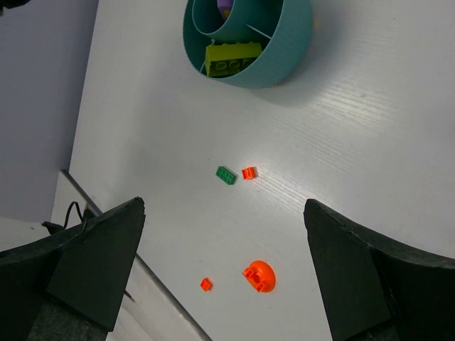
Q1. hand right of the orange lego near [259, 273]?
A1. no

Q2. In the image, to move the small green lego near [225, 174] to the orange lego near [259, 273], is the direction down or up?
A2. down

